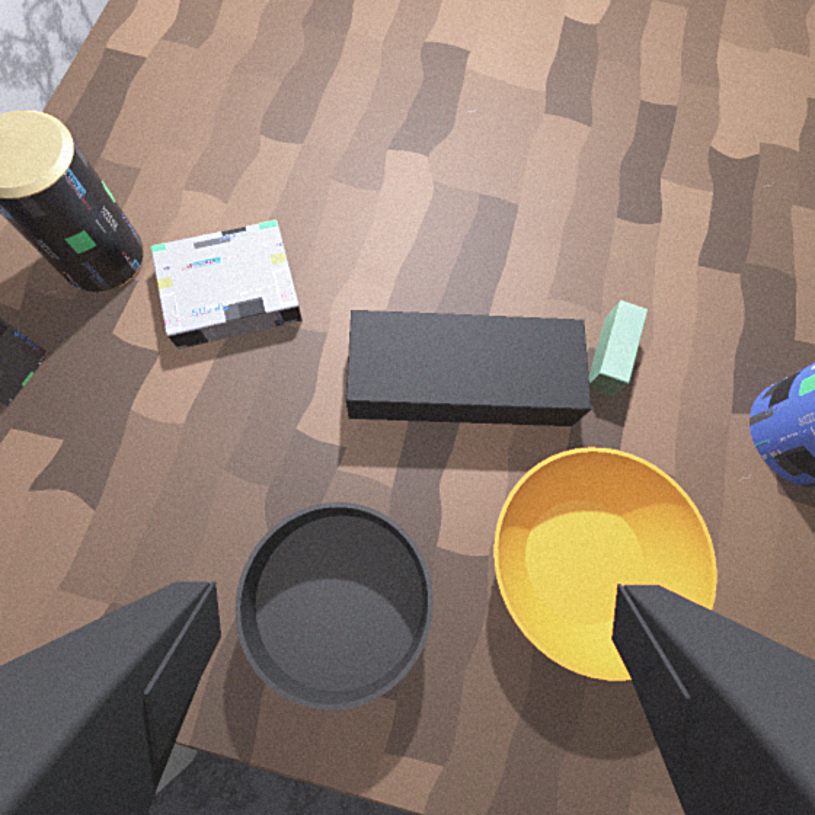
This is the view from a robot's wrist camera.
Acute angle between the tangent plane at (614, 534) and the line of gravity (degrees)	90°
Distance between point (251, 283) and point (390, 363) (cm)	13 centimetres
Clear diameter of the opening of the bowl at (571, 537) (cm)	14 centimetres
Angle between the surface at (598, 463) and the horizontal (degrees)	60°
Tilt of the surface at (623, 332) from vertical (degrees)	90°
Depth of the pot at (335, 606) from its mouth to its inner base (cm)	4 centimetres
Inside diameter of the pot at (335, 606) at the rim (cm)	11 centimetres
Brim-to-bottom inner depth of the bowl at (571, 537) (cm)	4 centimetres
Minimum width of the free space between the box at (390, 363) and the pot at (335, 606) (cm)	7 centimetres
